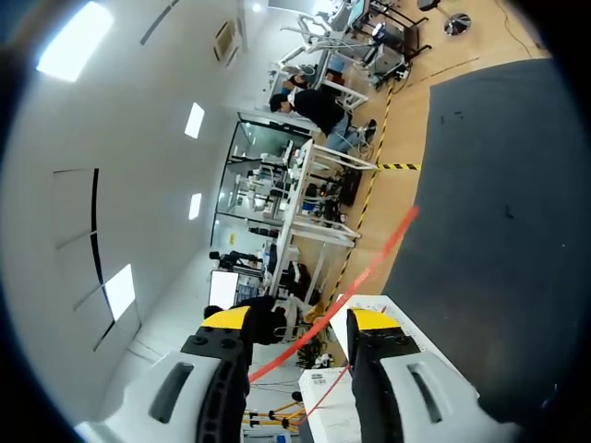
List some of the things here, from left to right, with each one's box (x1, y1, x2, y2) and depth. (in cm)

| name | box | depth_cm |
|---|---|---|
| white monitor screen | [210, 270, 239, 309] | 222.6 |
| white table | [270, 140, 377, 304] | 173.3 |
| white table | [330, 294, 461, 375] | 29.5 |

